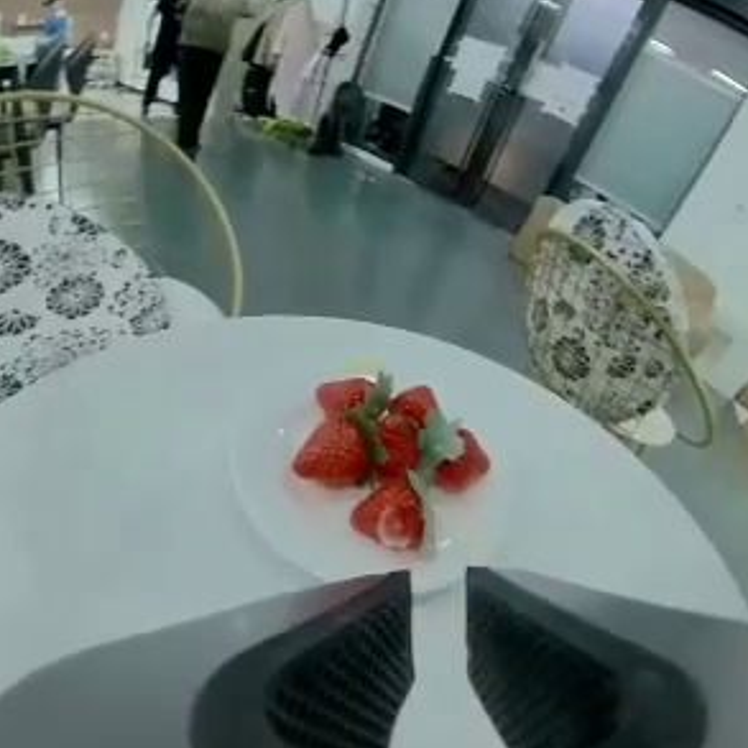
what is distance of the strawberry located at (389,516) to the camera
Reply in plain English. Answer: About 0.168 m from the camera.
Give me the width of the strawberry located at (389,516), please. Reply in plain English. Answer: About 0.033 m, judging by the image.
Could you tell me how far apart the plate located at (292,511) and the strawberry located at (389,516) really are? Reply in plain English. Answer: Best guess: 0.044 m.
